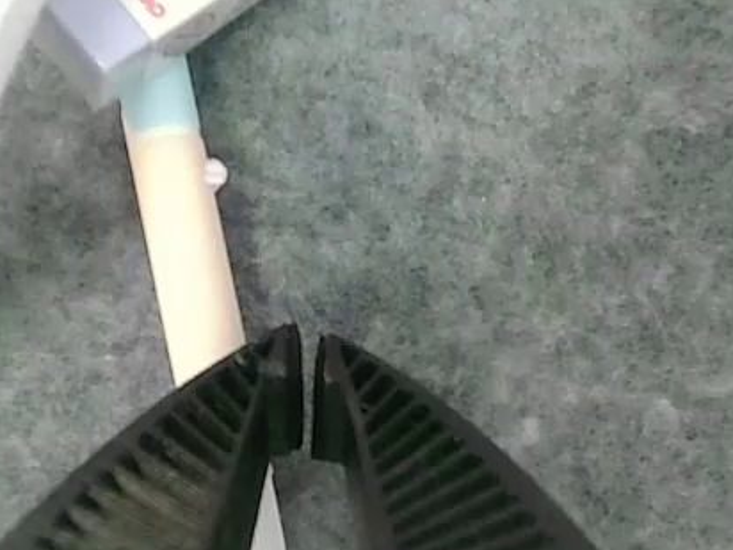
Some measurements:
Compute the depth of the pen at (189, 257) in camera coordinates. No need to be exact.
Somewhere near 13 cm.
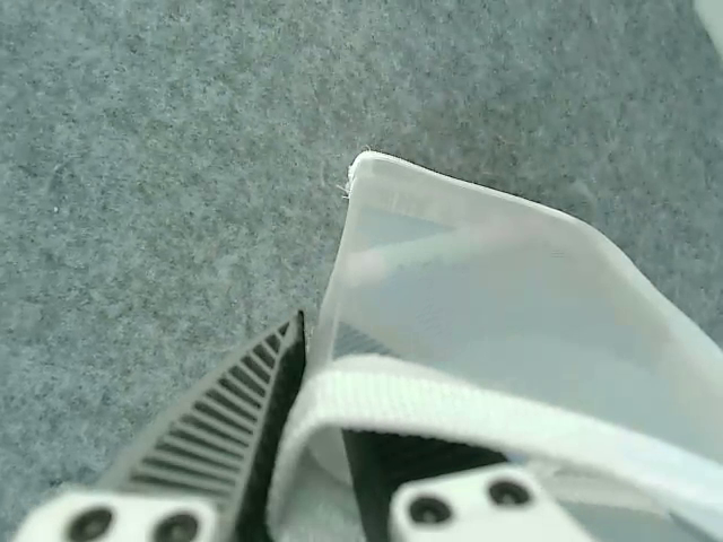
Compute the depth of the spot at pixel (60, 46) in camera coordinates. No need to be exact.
Somewhere near 22 cm.
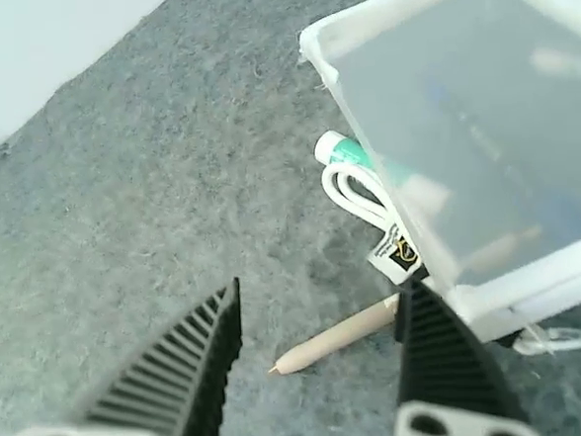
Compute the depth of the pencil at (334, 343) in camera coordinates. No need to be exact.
Somewhere near 22 cm.
